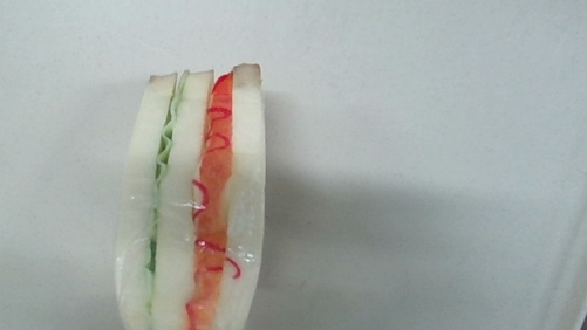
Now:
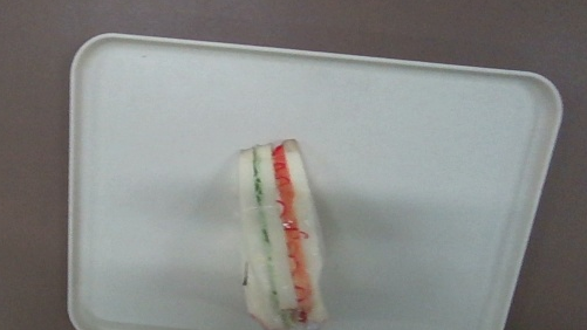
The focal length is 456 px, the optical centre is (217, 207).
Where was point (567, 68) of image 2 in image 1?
out of view
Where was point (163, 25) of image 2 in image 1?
out of view
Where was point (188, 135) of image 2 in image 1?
[65, 58]
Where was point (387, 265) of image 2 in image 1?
[381, 283]
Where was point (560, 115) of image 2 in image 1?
out of view
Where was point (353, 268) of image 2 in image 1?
[328, 286]
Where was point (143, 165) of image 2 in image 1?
out of view
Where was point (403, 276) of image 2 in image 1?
[405, 302]
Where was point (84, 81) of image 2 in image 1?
out of view
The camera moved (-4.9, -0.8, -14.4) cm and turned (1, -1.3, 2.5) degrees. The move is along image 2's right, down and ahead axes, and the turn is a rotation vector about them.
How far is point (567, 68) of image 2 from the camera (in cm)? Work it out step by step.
Same point in image 1: out of view, so can't triangulate
Depth by eye ~ 34.4 cm
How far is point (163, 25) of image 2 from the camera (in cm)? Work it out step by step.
Same point in image 1: out of view, so can't triangulate
Depth by eye ~ 35.2 cm
